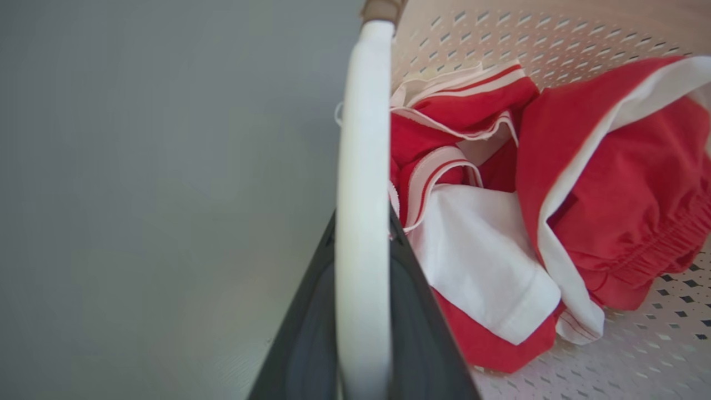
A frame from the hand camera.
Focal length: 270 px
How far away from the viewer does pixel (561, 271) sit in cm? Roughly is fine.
15
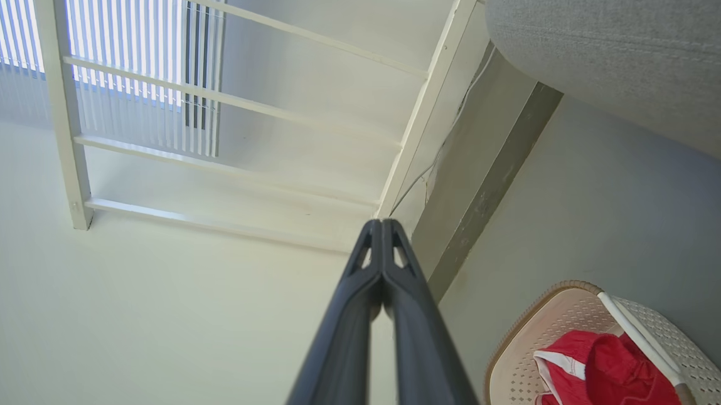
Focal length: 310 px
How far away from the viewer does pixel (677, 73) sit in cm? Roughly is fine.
15
